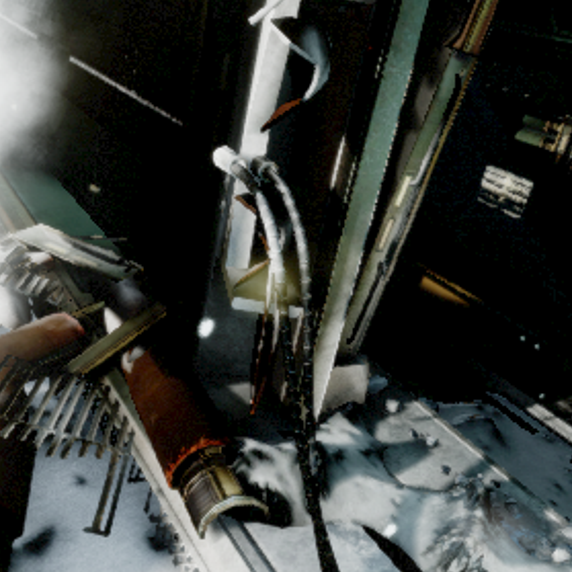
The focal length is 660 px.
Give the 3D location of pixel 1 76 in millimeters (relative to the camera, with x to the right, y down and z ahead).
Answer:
(-3697, -2642, 9875)

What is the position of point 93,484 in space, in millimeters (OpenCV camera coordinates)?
(-904, 969, 3144)

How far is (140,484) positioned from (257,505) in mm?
805

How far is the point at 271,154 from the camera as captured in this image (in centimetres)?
360

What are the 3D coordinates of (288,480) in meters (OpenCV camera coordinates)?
(0.02, 0.89, 2.87)

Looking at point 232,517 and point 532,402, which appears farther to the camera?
point 532,402

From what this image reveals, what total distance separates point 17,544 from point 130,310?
5.93ft

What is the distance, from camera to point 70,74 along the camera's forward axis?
6.94 m

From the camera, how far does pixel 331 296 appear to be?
3.37 metres

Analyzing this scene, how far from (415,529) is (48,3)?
6.81m

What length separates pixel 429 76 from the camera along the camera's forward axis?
3.08 m

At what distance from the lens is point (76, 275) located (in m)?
5.05

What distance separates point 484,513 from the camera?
2794 millimetres

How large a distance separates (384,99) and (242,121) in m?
0.66

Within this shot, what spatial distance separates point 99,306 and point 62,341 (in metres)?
0.44

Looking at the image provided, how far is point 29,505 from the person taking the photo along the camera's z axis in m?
2.94

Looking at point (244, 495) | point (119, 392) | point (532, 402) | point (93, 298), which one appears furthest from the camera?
point (532, 402)

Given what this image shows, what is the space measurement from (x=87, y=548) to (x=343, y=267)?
1744 mm

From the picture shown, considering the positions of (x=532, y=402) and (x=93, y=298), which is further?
(x=532, y=402)

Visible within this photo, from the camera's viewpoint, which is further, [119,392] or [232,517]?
[119,392]

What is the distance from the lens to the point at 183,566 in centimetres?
269

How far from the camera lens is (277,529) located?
2.75 m

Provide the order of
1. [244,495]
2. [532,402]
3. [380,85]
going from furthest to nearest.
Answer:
1. [532,402]
2. [380,85]
3. [244,495]
